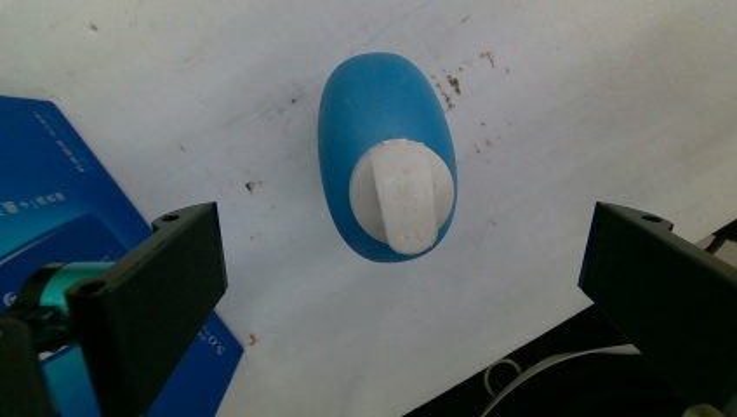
To fit around the white cap seen at (402, 188), the fingers should spread 3 centimeters.
Seen from the camera, the white cap seen at (402, 188) lies at a depth of 11 centimeters.
